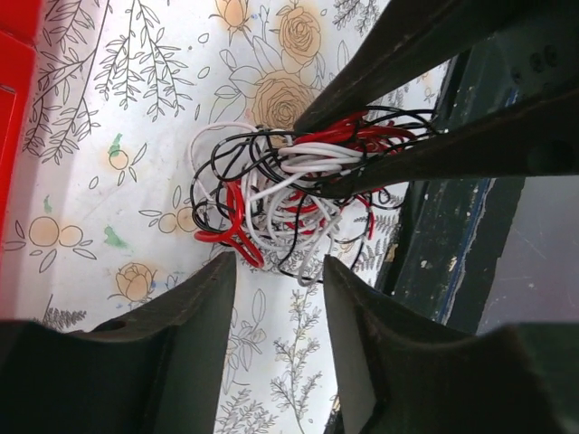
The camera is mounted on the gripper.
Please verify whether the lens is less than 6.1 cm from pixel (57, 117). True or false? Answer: False
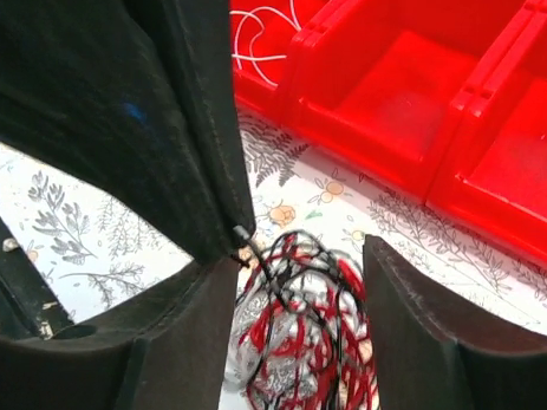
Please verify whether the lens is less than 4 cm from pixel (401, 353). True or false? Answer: False
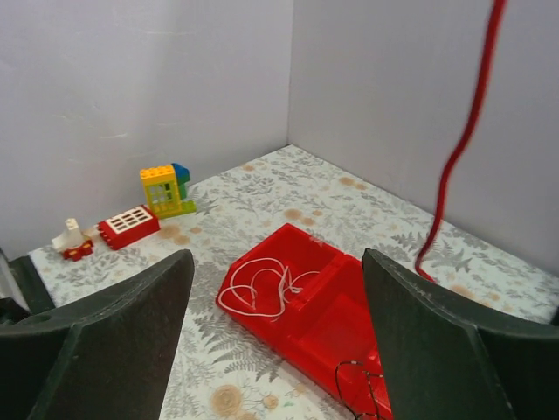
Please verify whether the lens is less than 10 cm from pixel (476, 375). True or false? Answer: True
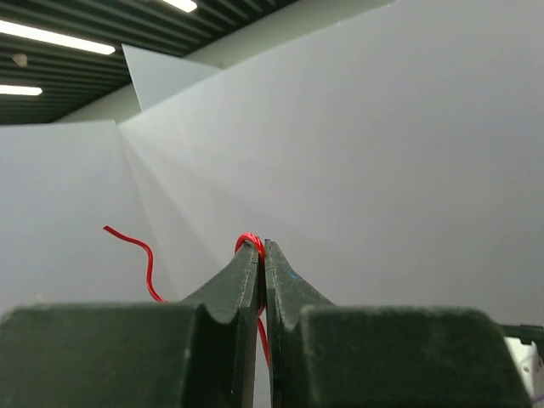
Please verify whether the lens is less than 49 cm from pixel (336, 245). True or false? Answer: False
